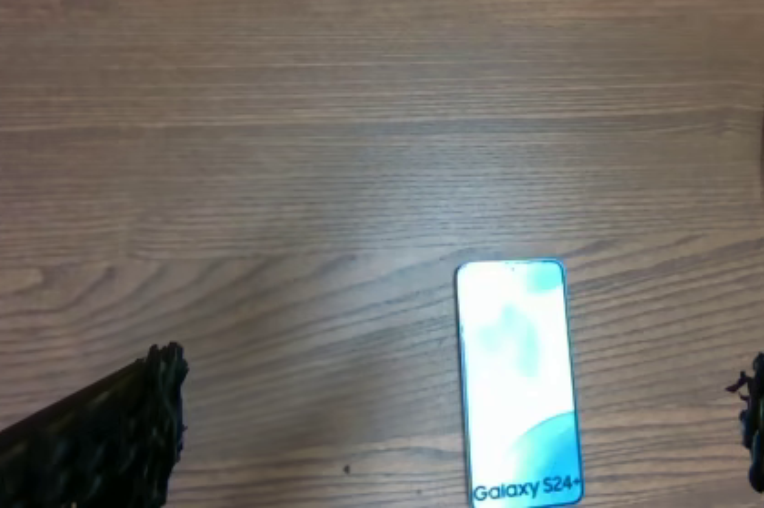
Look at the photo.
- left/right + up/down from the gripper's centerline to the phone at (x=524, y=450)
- 3.5 cm to the right / 24.9 cm down
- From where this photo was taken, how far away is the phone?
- 37.8 cm
